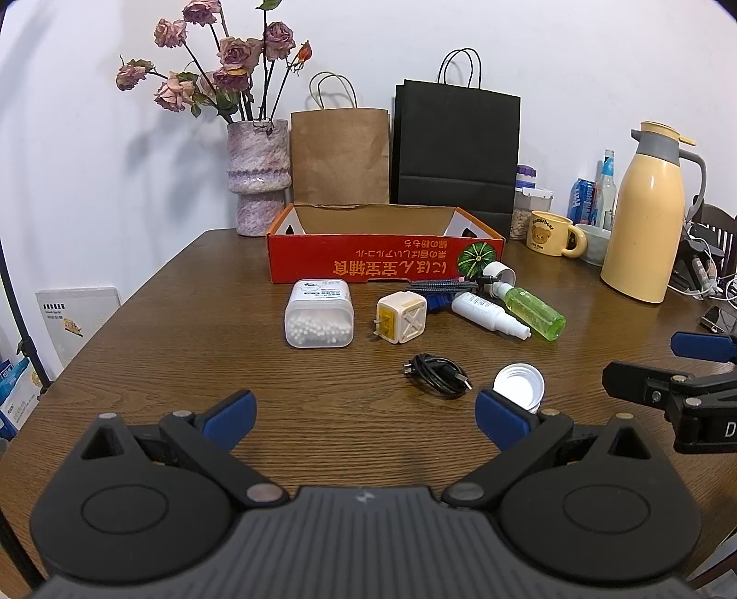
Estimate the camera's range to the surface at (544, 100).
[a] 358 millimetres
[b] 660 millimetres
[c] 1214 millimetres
b
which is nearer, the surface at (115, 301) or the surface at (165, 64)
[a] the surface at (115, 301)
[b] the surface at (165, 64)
b
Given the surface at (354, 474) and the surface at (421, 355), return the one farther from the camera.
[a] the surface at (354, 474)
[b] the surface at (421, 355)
b
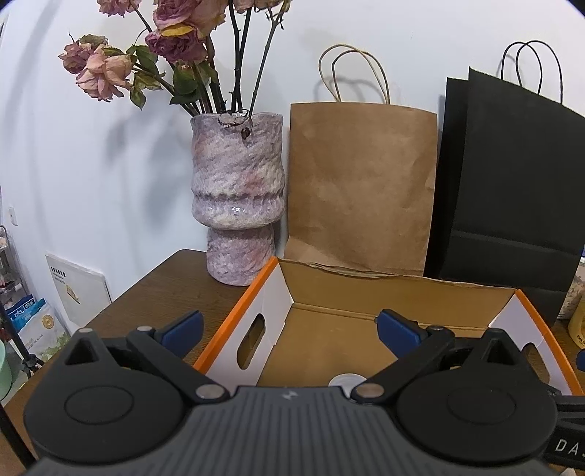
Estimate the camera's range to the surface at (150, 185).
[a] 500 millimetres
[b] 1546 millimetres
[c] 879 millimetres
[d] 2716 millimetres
a
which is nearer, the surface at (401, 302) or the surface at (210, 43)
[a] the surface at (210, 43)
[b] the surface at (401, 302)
a
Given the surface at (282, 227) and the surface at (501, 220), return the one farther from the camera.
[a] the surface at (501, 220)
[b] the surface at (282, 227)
b
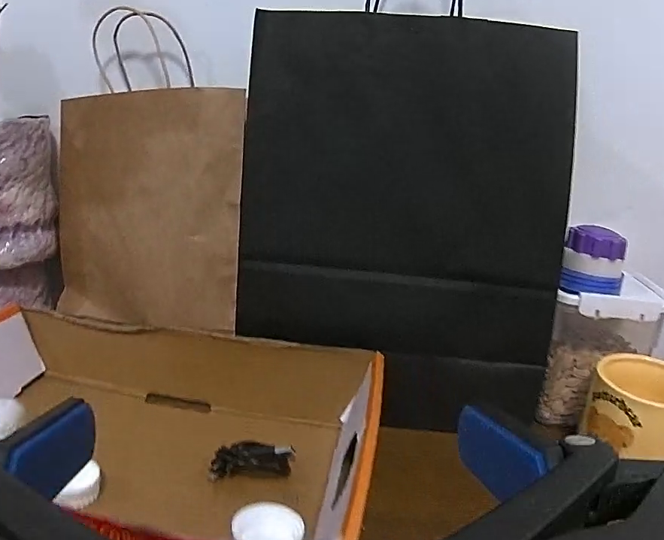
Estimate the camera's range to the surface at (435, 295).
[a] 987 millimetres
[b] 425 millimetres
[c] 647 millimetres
b
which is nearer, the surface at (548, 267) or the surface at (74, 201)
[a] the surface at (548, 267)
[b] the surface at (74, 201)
a
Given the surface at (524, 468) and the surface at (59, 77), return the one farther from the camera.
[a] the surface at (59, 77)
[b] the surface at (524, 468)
a
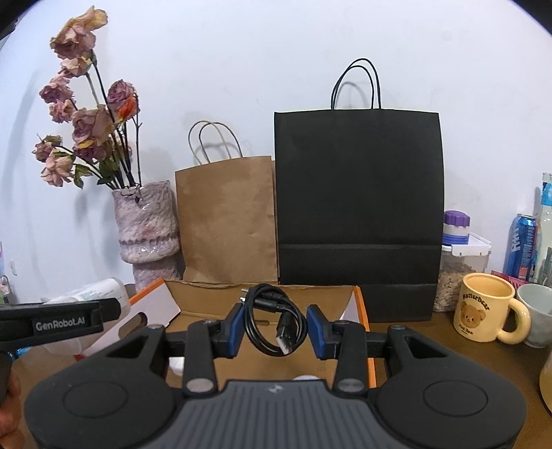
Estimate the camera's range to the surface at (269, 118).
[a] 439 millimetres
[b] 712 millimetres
a
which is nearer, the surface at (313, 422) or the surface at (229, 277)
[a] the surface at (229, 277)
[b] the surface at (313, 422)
b
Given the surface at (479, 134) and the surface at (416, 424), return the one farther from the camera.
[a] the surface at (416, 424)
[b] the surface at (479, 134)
b
